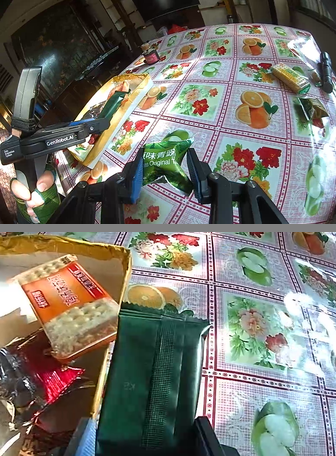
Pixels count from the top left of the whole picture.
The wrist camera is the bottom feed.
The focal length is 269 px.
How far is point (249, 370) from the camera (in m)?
0.230
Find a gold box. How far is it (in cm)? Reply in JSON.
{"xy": [111, 254], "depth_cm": 27.1}
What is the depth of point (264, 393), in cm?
21.7
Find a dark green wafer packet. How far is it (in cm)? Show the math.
Position in the image: (152, 388)
Edge pixels: (105, 388), (198, 398)
Apparent size = √((198 - 105)² + (398 - 388)²) = 94 px
Actual size ≈ 4.5 cm
Distance from the camera = focal length · actual size / apparent size = 269 · 4.5 / 94 = 12.9 cm
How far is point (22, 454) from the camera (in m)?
0.158
